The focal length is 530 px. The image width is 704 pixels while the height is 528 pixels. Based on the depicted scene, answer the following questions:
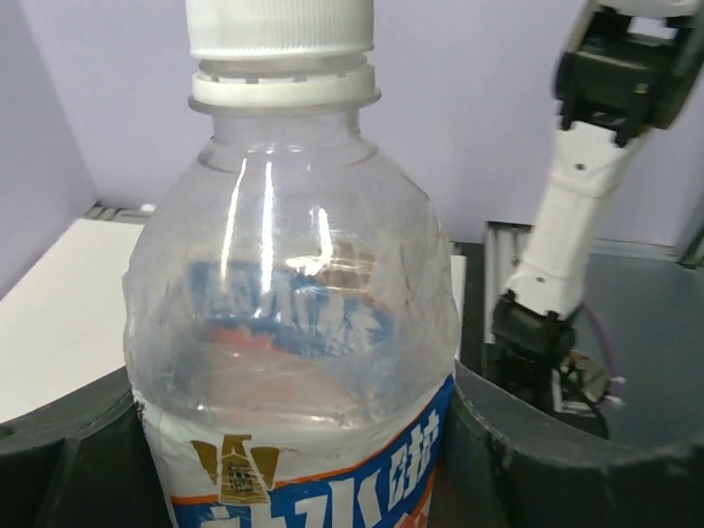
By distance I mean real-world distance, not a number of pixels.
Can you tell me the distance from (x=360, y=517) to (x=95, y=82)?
94.1 centimetres

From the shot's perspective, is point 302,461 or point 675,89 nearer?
point 302,461

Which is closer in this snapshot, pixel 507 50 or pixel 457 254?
pixel 507 50

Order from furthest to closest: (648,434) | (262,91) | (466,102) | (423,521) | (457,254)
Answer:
(457,254), (466,102), (648,434), (423,521), (262,91)

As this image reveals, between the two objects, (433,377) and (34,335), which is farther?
(34,335)

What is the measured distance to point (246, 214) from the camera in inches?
3.27

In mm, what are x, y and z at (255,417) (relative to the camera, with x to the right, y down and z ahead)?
(-15, 24, 81)

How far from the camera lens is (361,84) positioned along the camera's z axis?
8.6 centimetres

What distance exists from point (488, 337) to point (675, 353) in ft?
0.769

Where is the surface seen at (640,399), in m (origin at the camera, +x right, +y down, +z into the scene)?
(0.343, 0.162, 0.639)

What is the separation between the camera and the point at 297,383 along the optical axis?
82 millimetres

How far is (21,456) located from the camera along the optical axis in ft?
0.178

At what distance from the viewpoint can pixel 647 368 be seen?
2.210 feet

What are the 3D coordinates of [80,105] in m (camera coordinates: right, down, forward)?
(-0.470, -0.274, 0.887)

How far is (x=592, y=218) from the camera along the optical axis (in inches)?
18.80

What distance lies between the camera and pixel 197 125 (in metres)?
0.870

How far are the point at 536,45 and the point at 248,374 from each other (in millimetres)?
729

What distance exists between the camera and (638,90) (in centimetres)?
40.3

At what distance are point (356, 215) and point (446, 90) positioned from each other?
721 millimetres

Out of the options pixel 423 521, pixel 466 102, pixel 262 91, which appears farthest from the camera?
pixel 466 102

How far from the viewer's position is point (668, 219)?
82.1 centimetres

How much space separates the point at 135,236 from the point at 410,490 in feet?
2.963

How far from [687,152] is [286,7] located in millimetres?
834
